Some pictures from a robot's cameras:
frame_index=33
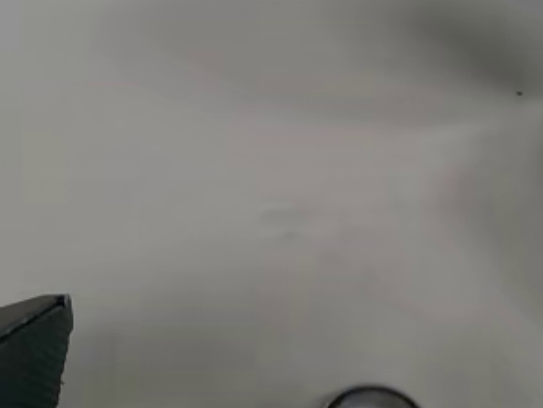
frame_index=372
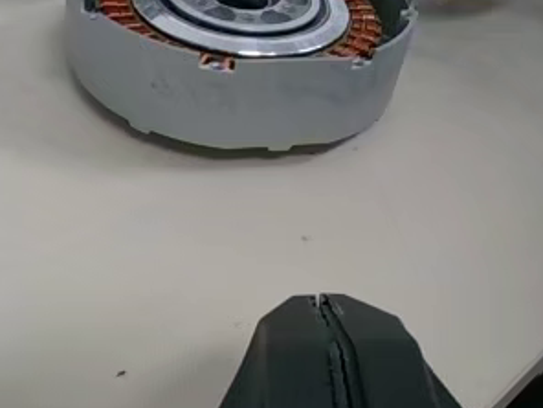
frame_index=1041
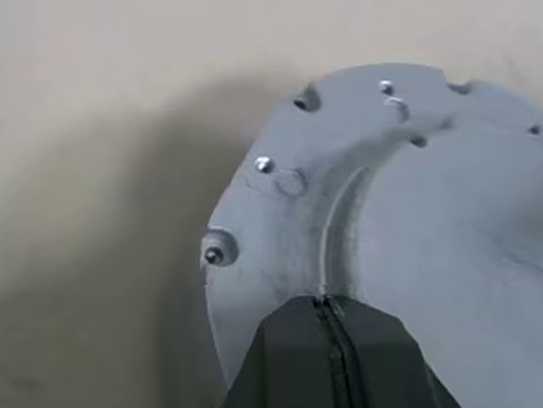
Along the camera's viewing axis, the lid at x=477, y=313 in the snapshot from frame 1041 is 113 millimetres out.
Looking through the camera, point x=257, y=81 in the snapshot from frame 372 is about 167 millimetres away.
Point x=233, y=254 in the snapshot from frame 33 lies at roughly 156 millimetres from the camera.
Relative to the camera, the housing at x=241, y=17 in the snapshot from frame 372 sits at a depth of 189 millimetres.
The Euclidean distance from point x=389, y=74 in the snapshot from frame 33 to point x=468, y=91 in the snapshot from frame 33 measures 22 millimetres.
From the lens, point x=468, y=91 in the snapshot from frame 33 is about 203 millimetres away.
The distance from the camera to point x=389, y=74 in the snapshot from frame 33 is 207 millimetres.
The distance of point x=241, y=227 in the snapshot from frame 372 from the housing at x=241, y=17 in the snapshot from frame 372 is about 58 millimetres.
